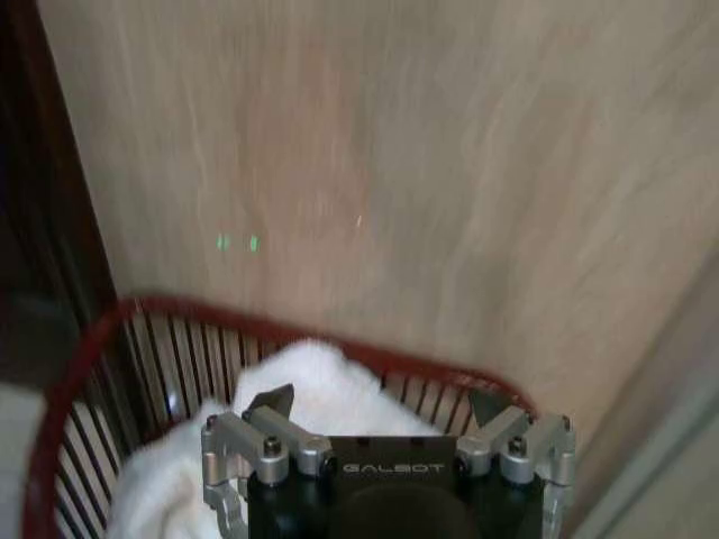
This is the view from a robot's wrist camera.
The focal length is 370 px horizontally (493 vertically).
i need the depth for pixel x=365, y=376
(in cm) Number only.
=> 35.5
